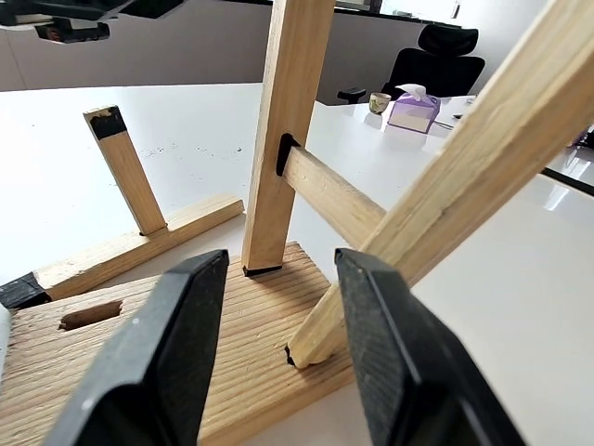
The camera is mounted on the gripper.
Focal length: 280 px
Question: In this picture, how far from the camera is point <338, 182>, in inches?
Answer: 6.1

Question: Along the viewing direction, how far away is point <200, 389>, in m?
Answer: 0.075

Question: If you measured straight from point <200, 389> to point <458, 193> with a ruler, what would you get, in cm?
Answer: 9.5

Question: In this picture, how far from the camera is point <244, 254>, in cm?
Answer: 24.1

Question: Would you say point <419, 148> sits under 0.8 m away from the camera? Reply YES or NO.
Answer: YES

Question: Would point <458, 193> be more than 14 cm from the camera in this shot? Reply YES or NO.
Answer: NO

